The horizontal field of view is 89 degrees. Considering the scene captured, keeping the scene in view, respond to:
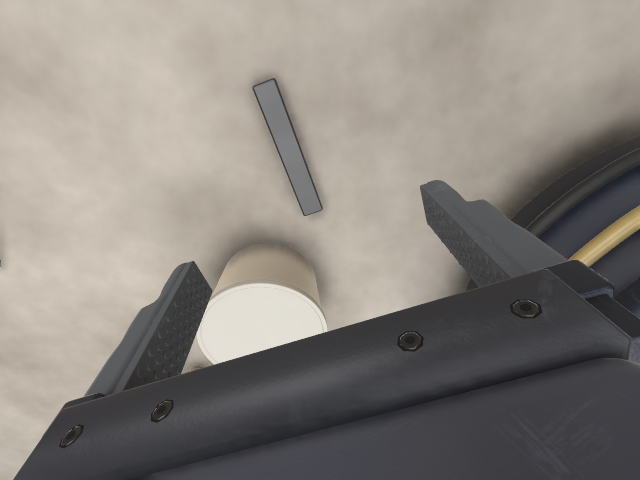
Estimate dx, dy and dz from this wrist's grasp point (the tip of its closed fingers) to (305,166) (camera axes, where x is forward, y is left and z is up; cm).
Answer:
(27.8, 1.4, 9.8)

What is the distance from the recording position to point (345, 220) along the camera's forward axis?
488 millimetres

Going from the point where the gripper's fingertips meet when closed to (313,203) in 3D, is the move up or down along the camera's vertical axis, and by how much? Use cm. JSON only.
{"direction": "up", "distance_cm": 5.2}

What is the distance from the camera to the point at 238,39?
0.372 m

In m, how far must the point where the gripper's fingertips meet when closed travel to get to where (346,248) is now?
0.358

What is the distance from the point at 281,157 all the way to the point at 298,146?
2.6 centimetres

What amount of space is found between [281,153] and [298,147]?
2.3 centimetres

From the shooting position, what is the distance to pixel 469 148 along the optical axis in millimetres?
448

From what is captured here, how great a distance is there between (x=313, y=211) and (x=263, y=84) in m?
0.173

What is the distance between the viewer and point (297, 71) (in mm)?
391

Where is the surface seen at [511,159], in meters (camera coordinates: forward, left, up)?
(0.459, -0.269, 0.113)

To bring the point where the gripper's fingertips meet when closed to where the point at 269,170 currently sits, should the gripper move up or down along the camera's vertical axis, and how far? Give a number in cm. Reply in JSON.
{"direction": "up", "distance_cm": 9.6}

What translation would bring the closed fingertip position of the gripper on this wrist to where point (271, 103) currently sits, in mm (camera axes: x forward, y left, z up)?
(239, 54, 166)

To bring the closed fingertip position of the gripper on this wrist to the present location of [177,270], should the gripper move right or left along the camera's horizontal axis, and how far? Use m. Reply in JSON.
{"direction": "left", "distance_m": 0.061}

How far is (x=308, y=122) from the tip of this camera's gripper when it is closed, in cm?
30.4

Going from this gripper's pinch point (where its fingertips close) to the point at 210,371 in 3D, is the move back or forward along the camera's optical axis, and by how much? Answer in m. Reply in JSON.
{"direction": "back", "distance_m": 0.086}

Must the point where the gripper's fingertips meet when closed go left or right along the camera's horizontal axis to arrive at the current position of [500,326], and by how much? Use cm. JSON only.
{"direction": "right", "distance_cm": 3.6}

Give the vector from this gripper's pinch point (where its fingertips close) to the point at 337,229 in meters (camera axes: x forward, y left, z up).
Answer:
(0.338, -0.032, 0.017)

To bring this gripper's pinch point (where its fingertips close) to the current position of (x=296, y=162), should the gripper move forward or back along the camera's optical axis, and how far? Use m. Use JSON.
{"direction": "forward", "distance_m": 0.274}

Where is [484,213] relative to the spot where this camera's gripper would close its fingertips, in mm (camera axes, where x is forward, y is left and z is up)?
(-48, -60, 10)
